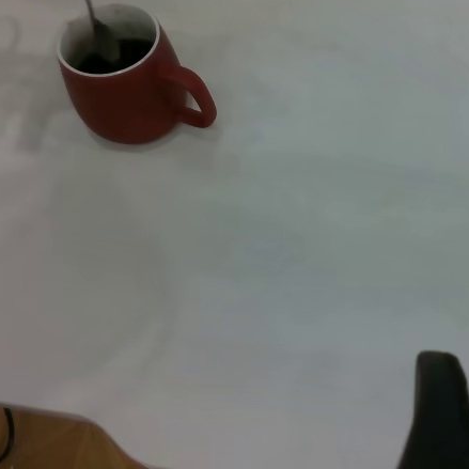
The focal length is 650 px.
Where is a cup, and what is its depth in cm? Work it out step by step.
Location: (118, 78)
Edge pixels: (81, 118), (172, 49)
Apparent size = √((172 − 81)² + (118 − 49)²) = 114 px
Real size ≈ 9.5 cm
Depth = focal length × real size / apparent size = 650 × 9.5 / 114 = 54.2 cm
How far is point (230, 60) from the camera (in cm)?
61.5
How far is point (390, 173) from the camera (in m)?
0.55
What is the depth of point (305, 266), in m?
0.51
